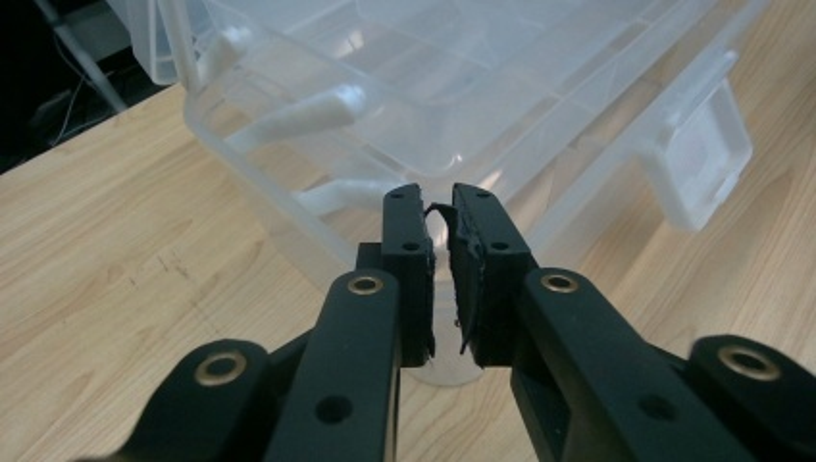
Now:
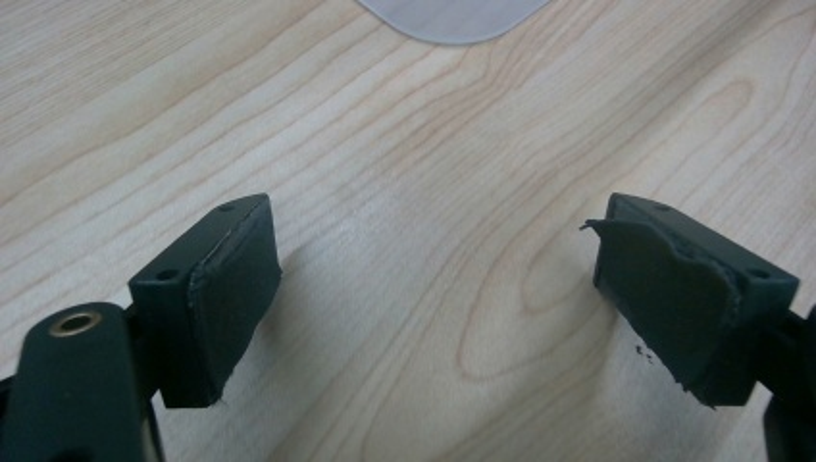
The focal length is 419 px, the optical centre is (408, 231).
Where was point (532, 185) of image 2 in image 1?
out of view
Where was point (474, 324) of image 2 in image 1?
out of view
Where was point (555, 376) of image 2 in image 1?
out of view
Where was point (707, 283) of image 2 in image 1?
on the gripper
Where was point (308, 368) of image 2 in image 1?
out of view
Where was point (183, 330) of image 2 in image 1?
on the gripper
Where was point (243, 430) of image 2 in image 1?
out of view
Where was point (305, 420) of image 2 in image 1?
out of view
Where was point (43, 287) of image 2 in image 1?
out of view
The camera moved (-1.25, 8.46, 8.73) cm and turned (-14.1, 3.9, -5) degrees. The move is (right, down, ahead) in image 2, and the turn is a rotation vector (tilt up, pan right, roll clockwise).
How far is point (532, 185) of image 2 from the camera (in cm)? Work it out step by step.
In image 1: out of view, so can't triangulate
Depth by eye ≈ 11.3 cm
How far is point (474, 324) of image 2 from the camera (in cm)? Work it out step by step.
In image 1: out of view, so can't triangulate
Depth by eye ≈ 9.8 cm
